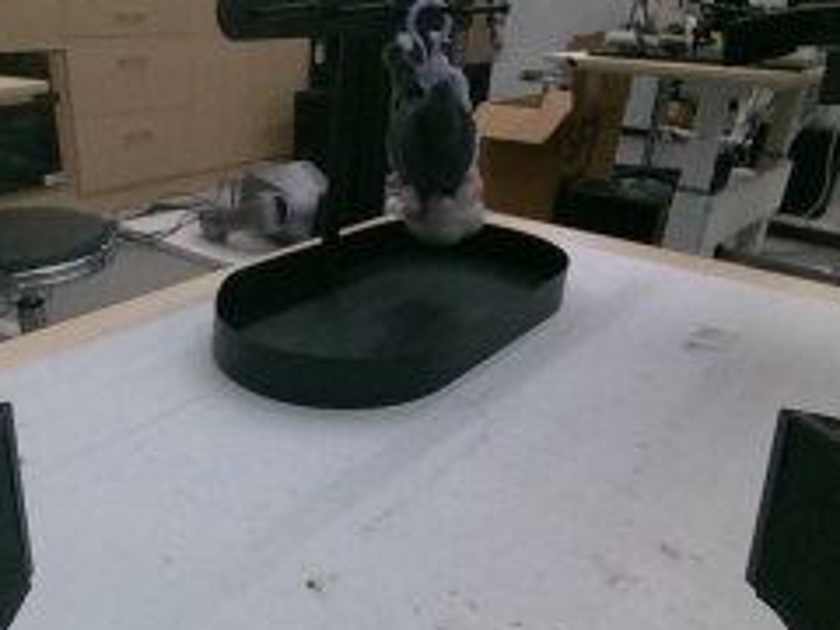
Quick check: width of the plush toy? Measure in centimetres. Answer: Maybe 5.5 cm.
depth of the tray
Measure in centimetres. Answer: Maybe 50.0 cm.
How long is the plush toy in actual size? Measure in centimetres. Answer: It's about 12.2 cm long.
